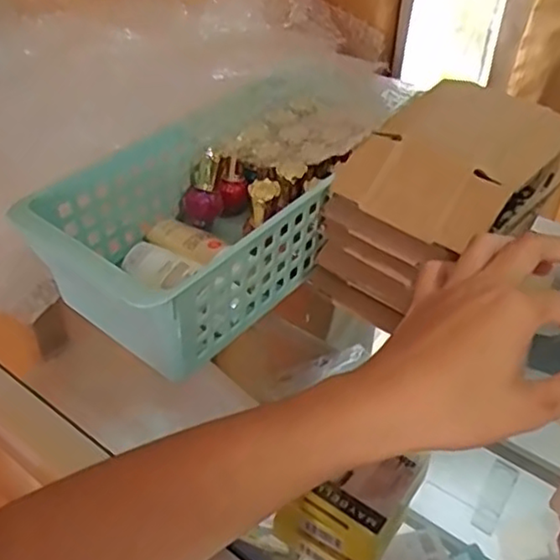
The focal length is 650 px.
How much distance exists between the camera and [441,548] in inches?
29.80

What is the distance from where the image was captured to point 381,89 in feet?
1.686

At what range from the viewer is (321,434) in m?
0.284

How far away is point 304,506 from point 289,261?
20.7cm

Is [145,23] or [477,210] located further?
[145,23]

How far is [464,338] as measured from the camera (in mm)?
300

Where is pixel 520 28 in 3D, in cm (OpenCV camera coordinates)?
(37.5, -39.4, 103.7)

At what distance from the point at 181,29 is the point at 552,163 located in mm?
338

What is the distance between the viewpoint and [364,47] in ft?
1.980

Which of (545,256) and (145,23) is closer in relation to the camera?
(545,256)

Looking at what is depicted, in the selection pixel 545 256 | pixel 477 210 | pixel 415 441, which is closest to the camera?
pixel 415 441

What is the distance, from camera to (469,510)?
776 millimetres

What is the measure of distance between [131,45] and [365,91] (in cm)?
20.4

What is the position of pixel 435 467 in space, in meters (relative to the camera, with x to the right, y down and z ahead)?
(0.180, 0.217, 0.777)

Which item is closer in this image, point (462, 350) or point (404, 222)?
point (462, 350)

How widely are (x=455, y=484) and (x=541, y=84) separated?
2.197 feet

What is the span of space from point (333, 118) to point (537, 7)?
0.677 m

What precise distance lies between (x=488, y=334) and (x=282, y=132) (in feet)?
0.875

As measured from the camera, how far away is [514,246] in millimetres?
335

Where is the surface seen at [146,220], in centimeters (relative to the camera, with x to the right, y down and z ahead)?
(-10.0, -4.5, 48.4)

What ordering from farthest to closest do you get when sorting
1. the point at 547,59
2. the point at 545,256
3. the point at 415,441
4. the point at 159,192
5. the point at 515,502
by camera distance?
the point at 547,59 > the point at 515,502 > the point at 159,192 > the point at 545,256 > the point at 415,441

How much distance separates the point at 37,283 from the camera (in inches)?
17.28

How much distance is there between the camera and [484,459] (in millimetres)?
764
